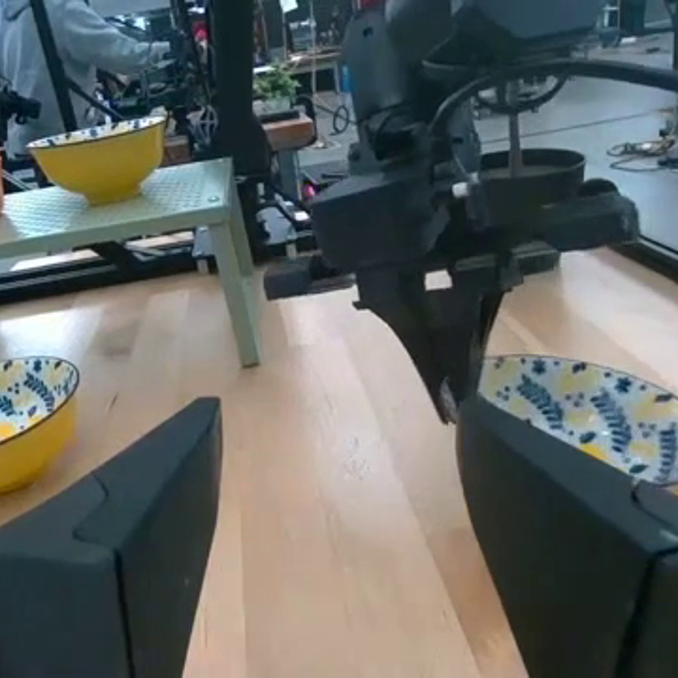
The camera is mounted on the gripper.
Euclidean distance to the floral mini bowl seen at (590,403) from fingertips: 11.4 in
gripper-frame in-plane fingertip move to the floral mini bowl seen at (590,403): right by 6.5 in, down by 4.0 in
